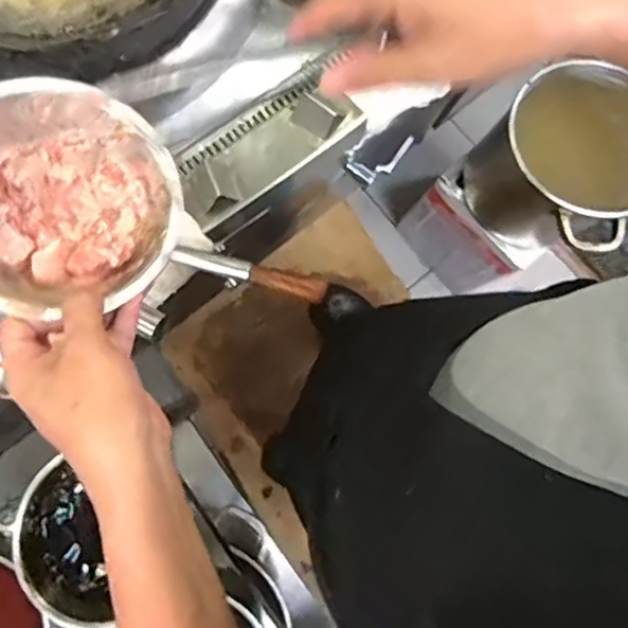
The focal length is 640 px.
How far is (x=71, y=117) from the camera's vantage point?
444 mm

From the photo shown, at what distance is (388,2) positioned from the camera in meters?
0.313

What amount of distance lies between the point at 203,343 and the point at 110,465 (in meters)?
1.116

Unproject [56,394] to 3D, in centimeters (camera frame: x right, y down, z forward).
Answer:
(-14.3, 4.3, 35.5)

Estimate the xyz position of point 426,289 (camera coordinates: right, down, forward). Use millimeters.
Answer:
(254, -67, 1538)

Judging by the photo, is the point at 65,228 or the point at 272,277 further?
the point at 272,277

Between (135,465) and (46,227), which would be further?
(46,227)

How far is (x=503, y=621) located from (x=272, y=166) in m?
0.578

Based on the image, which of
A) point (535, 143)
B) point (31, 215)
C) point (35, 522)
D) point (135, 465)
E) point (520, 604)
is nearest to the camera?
point (520, 604)

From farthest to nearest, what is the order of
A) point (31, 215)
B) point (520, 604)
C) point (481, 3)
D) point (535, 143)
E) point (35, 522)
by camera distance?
1. point (535, 143)
2. point (35, 522)
3. point (31, 215)
4. point (481, 3)
5. point (520, 604)

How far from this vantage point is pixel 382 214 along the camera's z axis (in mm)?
1503

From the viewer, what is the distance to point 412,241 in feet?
5.117

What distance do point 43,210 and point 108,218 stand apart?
4.7 centimetres

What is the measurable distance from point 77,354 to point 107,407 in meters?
0.034

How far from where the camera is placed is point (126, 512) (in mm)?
343

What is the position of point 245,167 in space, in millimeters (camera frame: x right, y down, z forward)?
(-84, -178, 754)

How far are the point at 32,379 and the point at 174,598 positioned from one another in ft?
0.452

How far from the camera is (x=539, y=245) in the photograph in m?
1.208

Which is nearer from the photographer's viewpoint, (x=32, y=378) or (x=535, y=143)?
(x=32, y=378)

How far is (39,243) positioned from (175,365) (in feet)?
3.288

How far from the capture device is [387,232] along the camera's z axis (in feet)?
4.969

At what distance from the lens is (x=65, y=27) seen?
63.0cm

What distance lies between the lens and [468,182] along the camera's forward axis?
1.188m
